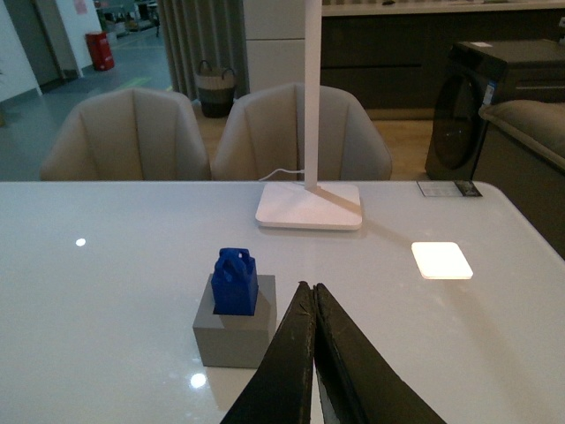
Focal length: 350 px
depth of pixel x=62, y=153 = 36.4 in.
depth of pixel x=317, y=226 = 27.5 in.
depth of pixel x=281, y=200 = 30.3 in.
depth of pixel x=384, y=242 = 26.5 in.
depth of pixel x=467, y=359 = 17.8 in.
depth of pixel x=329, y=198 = 30.4 in.
